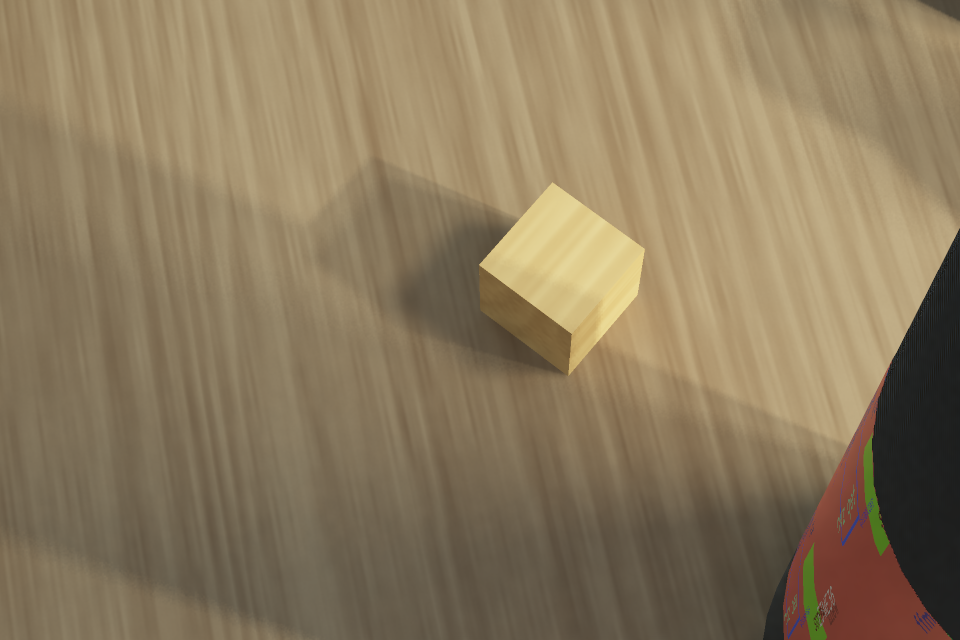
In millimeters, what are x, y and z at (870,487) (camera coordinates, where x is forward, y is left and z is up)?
(335, -67, -29)

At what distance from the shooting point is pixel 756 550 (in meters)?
0.488

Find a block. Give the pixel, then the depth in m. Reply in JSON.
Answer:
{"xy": [560, 278], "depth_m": 0.484}

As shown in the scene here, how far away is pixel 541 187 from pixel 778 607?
13.6 centimetres

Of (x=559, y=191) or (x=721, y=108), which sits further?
(x=721, y=108)

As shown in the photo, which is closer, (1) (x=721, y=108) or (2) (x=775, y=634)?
(2) (x=775, y=634)

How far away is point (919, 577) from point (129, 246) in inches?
10.51

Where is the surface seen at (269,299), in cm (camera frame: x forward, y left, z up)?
(51.5, 5.5, 0.5)

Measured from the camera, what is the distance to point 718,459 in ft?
1.630

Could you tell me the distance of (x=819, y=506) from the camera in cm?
41.1

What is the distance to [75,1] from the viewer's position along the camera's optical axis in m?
0.550

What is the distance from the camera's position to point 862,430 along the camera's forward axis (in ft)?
1.155

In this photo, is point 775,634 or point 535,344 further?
point 535,344

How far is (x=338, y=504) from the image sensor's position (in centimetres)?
49.3

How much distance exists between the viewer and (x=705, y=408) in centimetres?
50.2

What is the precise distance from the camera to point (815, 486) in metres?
0.494

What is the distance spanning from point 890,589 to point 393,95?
0.808 feet

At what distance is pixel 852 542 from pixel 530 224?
0.159 meters
